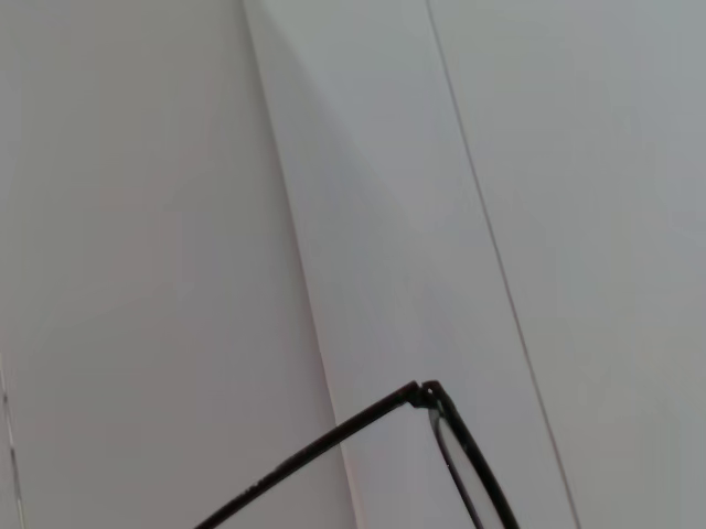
(1) Where along the depth axis is pixel column 360, row 364, counting from the camera (centimetres)? Reply in plain English.
Solution: From the lens, pixel column 360, row 364 is about 67.2 centimetres away.
(2) Distance from pixel column 332, row 117 to pixel column 360, row 364 (centimetres)? Reply in plain English.
Solution: Going straight from pixel column 360, row 364 to pixel column 332, row 117 covers 25.1 centimetres.
(3) Quick one: depth of pixel column 391, row 105 (centimetres)? Reply in plain English.
Solution: The scene depth at pixel column 391, row 105 is 61.1 centimetres.
(4) What's the range from the camera to pixel column 171, row 274 (centimetres)? Reply in plain English.
Solution: The scene depth at pixel column 171, row 274 is 68.9 centimetres.
(5) Out of pixel column 471, row 243 and pixel column 332, row 117, which is closer in? Reply in plain English.
Solution: In the comparison between pixel column 471, row 243 and pixel column 332, row 117, the closer to the camera is pixel column 471, row 243.
